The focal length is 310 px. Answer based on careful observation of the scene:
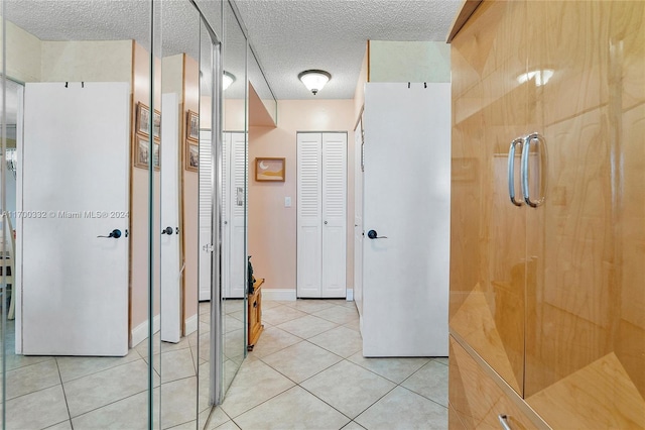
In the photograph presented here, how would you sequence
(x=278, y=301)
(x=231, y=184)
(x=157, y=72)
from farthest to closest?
(x=278, y=301) > (x=231, y=184) > (x=157, y=72)

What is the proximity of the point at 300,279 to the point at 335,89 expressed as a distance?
2323 millimetres

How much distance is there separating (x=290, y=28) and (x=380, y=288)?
2091 millimetres

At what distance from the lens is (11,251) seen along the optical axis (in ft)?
1.99

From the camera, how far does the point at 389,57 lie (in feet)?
7.98

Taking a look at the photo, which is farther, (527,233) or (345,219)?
(345,219)

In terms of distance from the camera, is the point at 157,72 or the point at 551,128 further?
the point at 157,72

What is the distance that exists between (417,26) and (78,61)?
2.25 m

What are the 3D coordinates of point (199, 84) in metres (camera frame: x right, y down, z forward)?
(-0.60, -0.63, 1.48)

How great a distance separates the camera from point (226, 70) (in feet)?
6.12

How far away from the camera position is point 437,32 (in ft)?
7.66

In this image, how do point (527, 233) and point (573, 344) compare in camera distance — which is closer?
point (573, 344)

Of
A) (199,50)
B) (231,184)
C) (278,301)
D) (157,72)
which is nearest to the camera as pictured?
(157,72)

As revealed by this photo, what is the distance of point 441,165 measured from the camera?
235cm

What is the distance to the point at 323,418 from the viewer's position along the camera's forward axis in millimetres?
1683

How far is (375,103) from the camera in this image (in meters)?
2.36

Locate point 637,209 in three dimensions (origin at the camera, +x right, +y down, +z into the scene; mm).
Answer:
(473, -8, 459)

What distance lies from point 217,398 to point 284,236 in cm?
225

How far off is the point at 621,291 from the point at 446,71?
2.36 meters

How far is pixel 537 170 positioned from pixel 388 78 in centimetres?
202

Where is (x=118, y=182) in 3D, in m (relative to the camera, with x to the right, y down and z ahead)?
(-0.57, -0.09, 0.86)

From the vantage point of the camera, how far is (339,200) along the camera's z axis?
3857 mm

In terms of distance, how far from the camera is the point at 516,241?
0.73 meters
